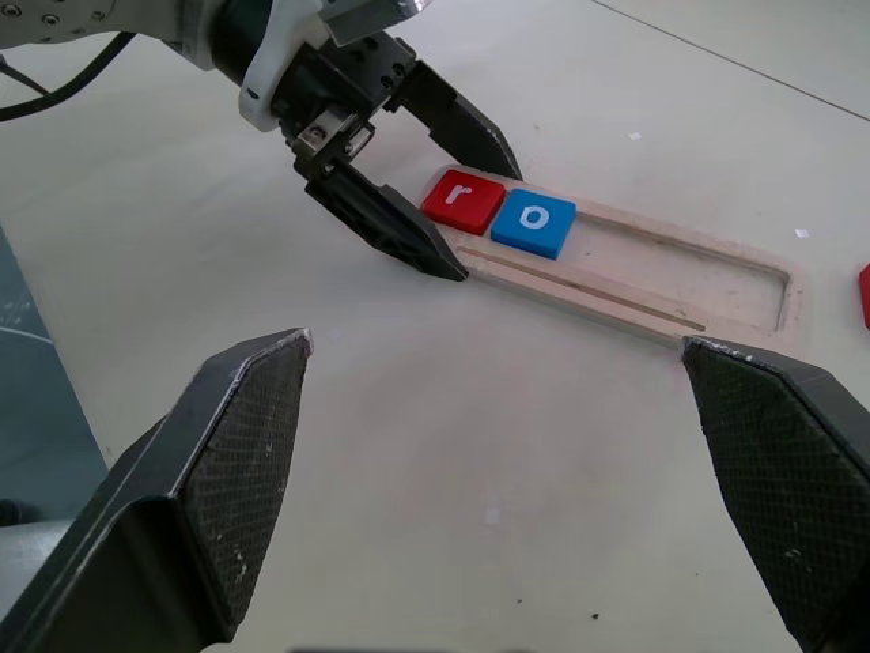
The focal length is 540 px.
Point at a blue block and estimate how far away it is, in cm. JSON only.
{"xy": [533, 223], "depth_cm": 24.0}
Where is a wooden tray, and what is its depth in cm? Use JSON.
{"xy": [666, 282], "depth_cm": 22.6}
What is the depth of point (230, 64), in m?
0.217
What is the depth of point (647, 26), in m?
0.345
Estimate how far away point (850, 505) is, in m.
0.061
